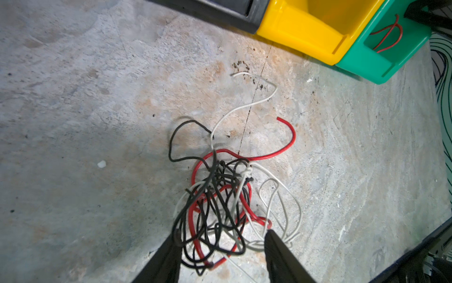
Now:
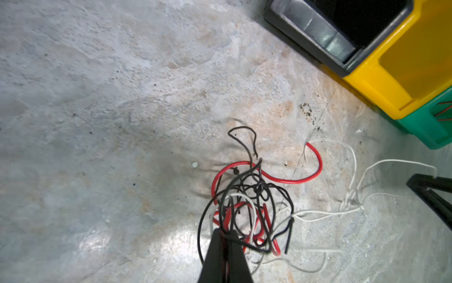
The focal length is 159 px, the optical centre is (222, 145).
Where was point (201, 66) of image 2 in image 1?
[80, 38]
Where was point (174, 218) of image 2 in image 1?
[88, 235]
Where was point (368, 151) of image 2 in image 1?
[323, 99]
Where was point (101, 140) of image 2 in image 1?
out of view
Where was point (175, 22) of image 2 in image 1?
out of view
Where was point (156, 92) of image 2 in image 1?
[15, 84]
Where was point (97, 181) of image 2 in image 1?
out of view
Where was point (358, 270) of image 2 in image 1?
[332, 222]
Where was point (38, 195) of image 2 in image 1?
out of view
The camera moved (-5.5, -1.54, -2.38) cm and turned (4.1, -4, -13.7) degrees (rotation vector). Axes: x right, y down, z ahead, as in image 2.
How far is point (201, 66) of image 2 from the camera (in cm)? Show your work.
Same point in image 1: (80, 38)
Lens distortion: small, but non-square pixels can throw off triangulation
Estimated depth ≈ 15.0 cm
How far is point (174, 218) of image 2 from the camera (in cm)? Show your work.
Same point in image 1: (88, 235)
Lens distortion: small, but non-square pixels can throw off triangulation
Estimated depth ≈ 13.5 cm
